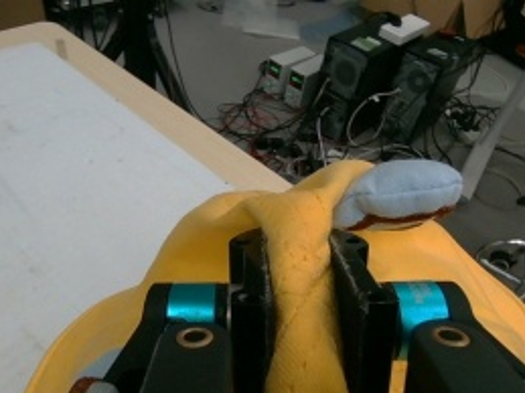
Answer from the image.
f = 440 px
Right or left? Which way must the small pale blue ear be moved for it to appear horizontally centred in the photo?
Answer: left
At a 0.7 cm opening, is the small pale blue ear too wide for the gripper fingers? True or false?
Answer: True.
